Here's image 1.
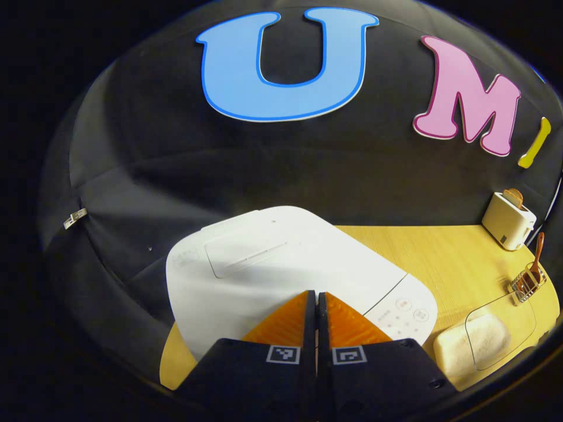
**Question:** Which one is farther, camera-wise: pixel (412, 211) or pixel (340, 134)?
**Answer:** pixel (412, 211)

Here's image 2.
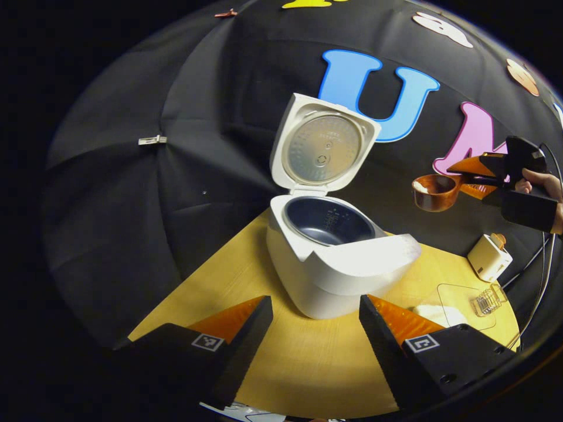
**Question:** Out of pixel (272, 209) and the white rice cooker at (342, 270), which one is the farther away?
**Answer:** pixel (272, 209)

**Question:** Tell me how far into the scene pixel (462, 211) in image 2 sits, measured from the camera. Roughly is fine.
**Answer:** approx. 44 centimeters

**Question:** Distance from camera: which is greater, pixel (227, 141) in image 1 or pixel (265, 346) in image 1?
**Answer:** pixel (227, 141) in image 1

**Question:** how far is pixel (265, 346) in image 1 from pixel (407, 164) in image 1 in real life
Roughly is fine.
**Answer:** approx. 43 centimeters

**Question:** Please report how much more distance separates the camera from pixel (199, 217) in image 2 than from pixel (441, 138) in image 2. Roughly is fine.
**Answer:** approx. 37 centimeters

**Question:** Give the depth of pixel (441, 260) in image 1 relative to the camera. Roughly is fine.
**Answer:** approx. 35 centimeters

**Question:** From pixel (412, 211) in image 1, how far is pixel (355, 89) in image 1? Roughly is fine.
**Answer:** approx. 40 centimeters

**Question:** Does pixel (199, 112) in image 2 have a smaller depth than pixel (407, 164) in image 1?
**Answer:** nope

